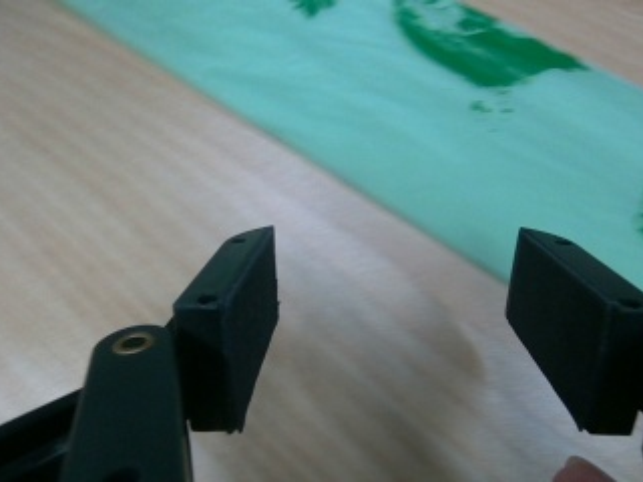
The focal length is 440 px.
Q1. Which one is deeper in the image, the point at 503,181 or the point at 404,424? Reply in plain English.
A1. The point at 503,181, by depth.

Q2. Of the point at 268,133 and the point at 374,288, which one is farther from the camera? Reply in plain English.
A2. The point at 268,133 is further away.

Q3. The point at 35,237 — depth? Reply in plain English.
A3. 13.4 centimetres, roughly.

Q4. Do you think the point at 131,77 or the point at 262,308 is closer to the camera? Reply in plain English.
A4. The point at 262,308 is closer.

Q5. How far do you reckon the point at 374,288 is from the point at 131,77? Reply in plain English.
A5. approx 11.9 centimetres

